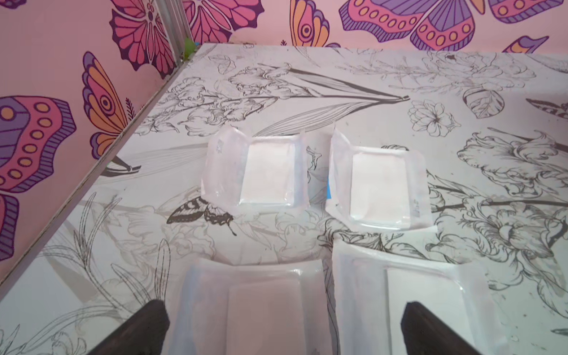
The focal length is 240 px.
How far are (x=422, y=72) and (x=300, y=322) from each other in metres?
0.356

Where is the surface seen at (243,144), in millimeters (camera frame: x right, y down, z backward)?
(-45, -33, -265)

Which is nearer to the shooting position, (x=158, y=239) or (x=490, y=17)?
(x=158, y=239)

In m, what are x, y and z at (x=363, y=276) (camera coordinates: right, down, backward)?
(0.057, 0.067, -0.174)

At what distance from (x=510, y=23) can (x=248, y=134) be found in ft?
1.416

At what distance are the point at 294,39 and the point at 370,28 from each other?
0.433 ft

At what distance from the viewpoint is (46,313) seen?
6.97 inches

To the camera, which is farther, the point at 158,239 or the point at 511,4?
the point at 511,4

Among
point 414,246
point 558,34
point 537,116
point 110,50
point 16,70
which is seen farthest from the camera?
point 558,34

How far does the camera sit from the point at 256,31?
44.4 centimetres

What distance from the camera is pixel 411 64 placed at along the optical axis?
367 millimetres

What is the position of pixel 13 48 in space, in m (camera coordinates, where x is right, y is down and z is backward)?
(-0.261, -0.117, -0.235)

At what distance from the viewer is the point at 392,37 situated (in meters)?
0.408

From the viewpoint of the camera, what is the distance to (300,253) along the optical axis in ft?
0.636

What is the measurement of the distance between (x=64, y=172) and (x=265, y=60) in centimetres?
30.7

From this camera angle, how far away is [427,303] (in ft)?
0.540

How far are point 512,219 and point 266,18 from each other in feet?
1.422

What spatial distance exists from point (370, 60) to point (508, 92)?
0.183 m

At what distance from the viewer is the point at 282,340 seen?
154 mm

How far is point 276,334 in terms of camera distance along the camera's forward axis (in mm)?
156

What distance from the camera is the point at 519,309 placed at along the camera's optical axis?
0.163 metres

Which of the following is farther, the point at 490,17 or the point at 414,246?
the point at 490,17

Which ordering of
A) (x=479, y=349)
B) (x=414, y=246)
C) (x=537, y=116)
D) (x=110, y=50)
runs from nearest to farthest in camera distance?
(x=479, y=349), (x=414, y=246), (x=537, y=116), (x=110, y=50)
